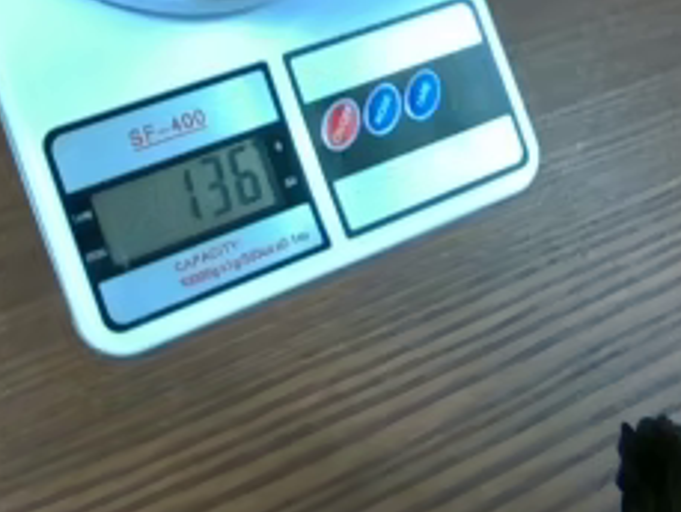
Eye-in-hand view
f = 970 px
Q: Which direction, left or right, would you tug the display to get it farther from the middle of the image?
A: Left
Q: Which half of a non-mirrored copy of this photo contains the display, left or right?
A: Left
